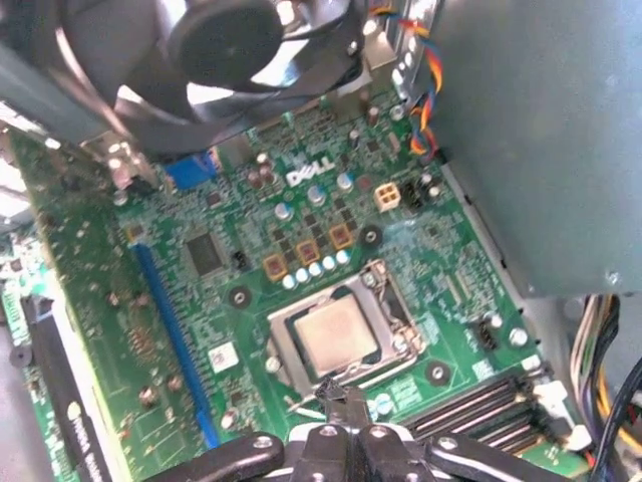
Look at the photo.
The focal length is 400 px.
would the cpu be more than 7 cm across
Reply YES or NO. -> NO
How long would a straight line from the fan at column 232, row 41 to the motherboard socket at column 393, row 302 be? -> roughly 13.8 cm
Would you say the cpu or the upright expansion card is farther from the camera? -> the cpu
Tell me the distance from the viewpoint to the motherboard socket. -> roughly 20.2 cm
